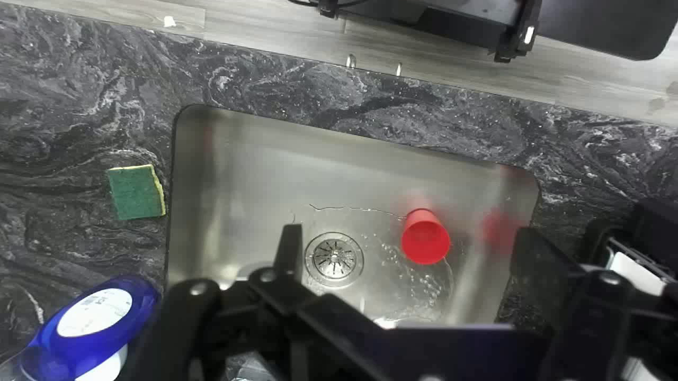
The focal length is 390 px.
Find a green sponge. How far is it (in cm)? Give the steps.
Position in the image: (137, 193)
Edges: (133, 165), (139, 218)
Span in pixels = sqrt((139 - 133)^2 + (218 - 165)^2) = 53 px
Physical span: about 8.1 cm
Depth = focal length * physical span / span in pixels = 390 * 8.1 / 53 = 59.6 cm
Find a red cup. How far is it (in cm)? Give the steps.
Position in the image: (425, 243)
Edges: (407, 213), (438, 261)
Span in pixels = sqrt((438 - 407)^2 + (261 - 213)^2) = 57 px
Physical span: about 9.6 cm
Depth = focal length * physical span / span in pixels = 390 * 9.6 / 57 = 65.7 cm
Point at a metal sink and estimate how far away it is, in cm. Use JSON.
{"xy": [291, 169], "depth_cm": 70.1}
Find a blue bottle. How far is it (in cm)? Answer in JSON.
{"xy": [92, 320], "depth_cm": 51.9}
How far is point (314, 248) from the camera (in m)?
0.745
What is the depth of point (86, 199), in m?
0.602
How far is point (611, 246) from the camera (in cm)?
48.0
